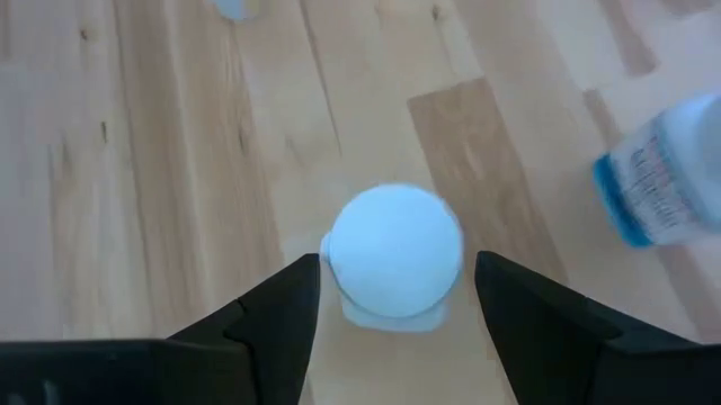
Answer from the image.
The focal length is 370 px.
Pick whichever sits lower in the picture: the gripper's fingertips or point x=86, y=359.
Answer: Point x=86, y=359 is lower in the picture.
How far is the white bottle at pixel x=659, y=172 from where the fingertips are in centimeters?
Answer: I estimate 11.1 centimetres.
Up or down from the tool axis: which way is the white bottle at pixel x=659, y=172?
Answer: It's up in the gripper's frame.
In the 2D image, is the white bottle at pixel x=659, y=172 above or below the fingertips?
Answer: The white bottle at pixel x=659, y=172 appears above the fingertips in the 2D image.
